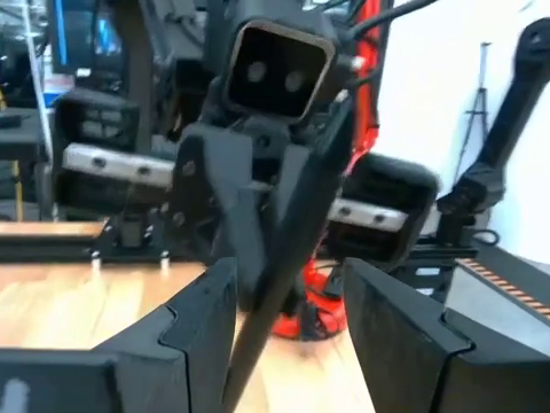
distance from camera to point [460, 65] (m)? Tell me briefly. Point [460, 65] has a depth from the camera of 3.01 m.
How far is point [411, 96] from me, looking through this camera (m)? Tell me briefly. Point [411, 96] lies at roughly 3.07 m from the camera.
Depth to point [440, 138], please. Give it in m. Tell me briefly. The z-distance from the camera to point [440, 138] is 3.24 m.
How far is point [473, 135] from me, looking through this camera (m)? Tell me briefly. Measured from the camera, point [473, 135] is 3.17 m away.
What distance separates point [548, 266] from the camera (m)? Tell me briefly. Relative to the camera, point [548, 266] sits at a depth of 2.64 m.
